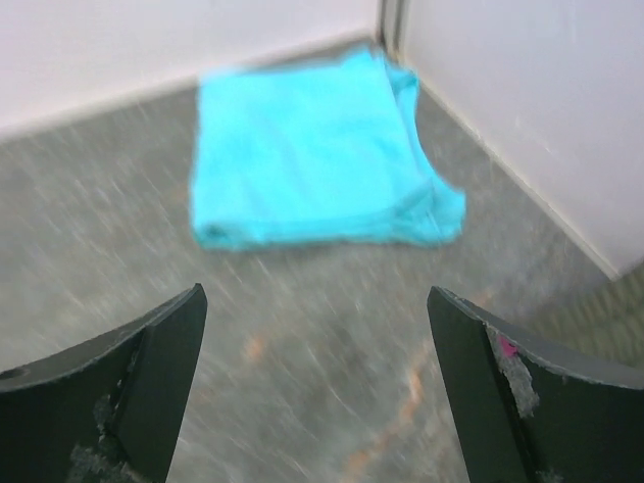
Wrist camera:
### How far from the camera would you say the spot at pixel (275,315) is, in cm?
Approximately 29.6 centimetres.

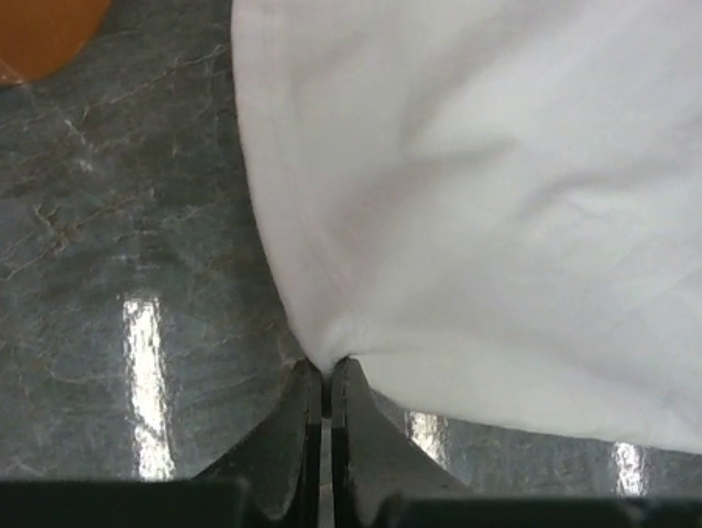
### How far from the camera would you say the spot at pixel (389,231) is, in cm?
Approximately 27.2 centimetres.

